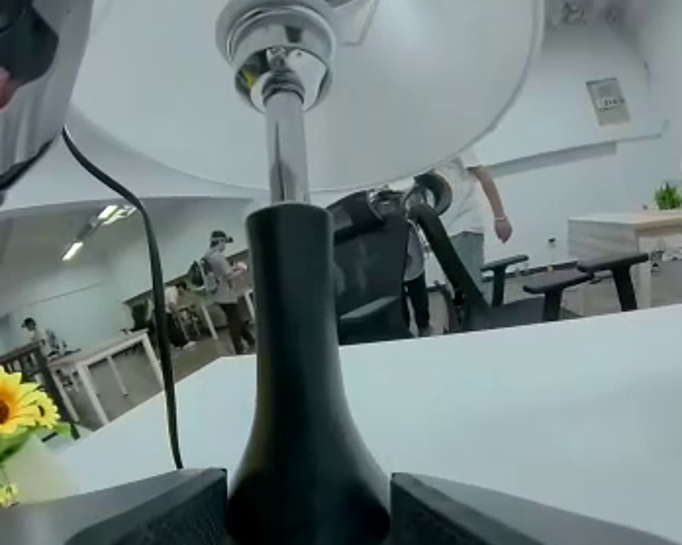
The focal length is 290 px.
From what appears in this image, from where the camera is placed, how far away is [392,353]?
1.355 feet

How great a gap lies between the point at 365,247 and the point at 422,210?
12.36 inches

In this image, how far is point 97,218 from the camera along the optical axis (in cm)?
428.2

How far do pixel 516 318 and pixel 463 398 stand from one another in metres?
0.955

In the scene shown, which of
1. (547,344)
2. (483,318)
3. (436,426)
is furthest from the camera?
(483,318)

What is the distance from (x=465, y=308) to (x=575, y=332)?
0.766 metres

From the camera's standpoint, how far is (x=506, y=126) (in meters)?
3.162

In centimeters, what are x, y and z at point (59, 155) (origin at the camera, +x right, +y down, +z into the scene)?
(-260.8, -126.2, 210.3)

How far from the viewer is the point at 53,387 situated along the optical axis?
1.678 metres

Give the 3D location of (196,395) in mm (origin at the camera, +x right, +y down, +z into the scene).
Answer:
(-245, 204, 438)

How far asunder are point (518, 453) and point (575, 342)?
0.191 metres

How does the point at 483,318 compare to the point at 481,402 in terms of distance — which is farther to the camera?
the point at 483,318

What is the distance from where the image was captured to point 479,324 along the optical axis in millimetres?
1012

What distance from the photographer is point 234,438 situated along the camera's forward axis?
28.7 cm

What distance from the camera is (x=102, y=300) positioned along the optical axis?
4826 millimetres

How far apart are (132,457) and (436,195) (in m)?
1.143

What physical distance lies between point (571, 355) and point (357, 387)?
24.5 cm

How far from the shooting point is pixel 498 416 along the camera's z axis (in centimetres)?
22.2

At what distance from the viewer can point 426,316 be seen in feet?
7.959

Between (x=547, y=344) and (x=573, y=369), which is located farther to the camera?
(x=547, y=344)

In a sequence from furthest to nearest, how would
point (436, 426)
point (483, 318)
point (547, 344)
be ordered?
point (483, 318) > point (547, 344) > point (436, 426)

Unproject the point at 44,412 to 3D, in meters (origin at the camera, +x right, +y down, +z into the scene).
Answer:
(-0.267, 0.115, 0.170)
